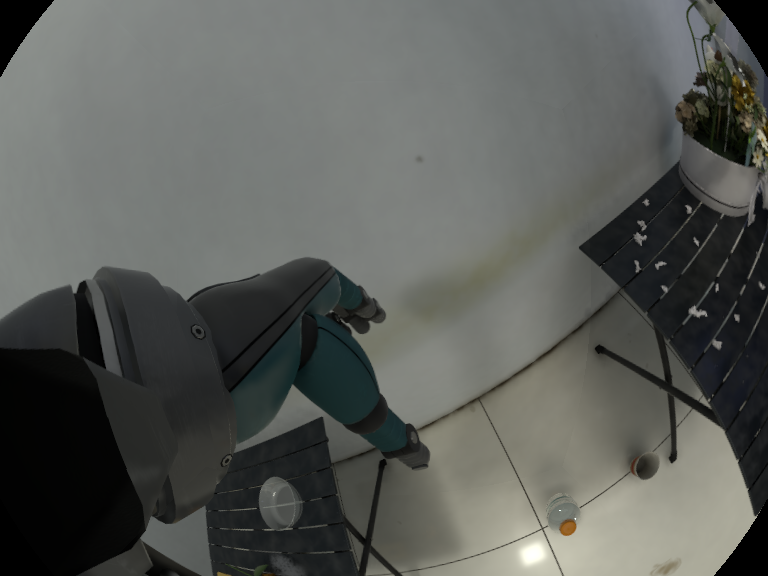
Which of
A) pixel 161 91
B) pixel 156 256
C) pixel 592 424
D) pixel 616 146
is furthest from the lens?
pixel 592 424

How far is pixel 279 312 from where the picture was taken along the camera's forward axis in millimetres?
74

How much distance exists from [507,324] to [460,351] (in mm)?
116

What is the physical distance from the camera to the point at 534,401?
0.64 meters

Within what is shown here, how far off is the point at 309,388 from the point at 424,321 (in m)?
0.35

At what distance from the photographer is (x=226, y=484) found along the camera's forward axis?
0.50 metres

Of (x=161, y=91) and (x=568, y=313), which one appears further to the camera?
(x=568, y=313)

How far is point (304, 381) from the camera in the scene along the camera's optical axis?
85mm

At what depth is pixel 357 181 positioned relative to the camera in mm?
256

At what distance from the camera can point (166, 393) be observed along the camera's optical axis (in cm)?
3.1

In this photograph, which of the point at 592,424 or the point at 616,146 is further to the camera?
the point at 592,424

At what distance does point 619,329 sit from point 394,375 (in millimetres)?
715

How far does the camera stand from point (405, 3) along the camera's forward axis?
0.468 ft

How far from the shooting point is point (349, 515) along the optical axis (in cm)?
67.9

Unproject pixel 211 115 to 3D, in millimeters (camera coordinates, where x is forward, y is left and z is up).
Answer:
(170, 159, 159)

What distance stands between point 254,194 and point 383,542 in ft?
3.22

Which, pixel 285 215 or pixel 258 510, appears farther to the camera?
pixel 258 510

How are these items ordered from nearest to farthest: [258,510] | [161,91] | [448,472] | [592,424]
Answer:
[161,91] < [258,510] < [592,424] < [448,472]

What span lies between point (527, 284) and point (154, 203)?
57.8 cm

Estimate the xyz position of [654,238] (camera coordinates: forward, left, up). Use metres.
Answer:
(0.278, -0.469, 0.086)

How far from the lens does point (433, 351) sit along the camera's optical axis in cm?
49.1

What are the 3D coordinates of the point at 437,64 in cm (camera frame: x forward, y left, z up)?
(19.2, -5.3, 22.1)

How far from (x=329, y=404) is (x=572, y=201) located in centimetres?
46.2
